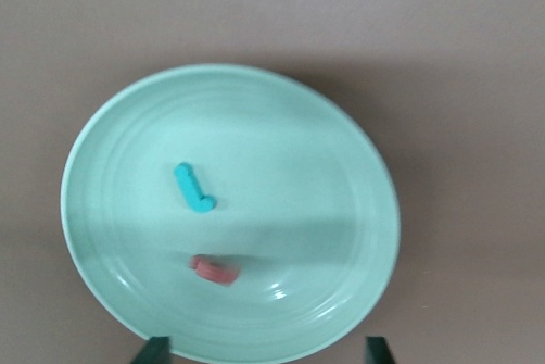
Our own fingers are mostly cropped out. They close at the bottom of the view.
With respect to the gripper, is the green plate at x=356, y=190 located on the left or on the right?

right

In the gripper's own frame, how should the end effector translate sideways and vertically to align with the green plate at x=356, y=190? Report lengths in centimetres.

right: 4.6, then up: 5.7

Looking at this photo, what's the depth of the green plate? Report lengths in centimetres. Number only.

24.4

